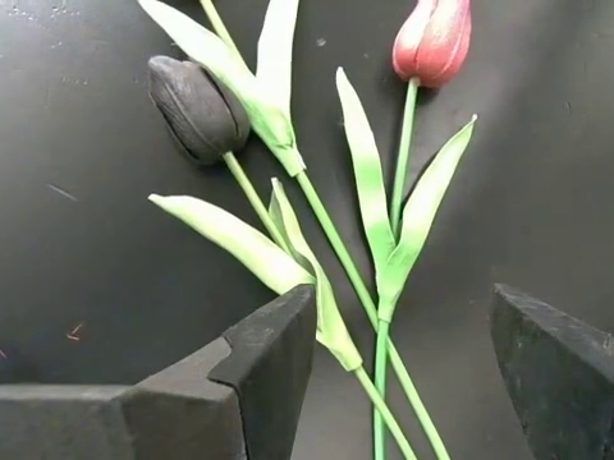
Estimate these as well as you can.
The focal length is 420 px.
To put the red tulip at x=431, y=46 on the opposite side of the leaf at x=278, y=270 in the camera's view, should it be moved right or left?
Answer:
Left.
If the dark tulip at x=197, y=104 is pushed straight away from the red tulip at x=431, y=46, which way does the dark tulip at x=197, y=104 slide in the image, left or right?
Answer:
Left.
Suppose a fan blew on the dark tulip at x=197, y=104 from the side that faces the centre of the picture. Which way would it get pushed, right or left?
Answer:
Left.
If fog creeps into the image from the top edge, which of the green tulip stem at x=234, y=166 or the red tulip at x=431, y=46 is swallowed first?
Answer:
The red tulip.
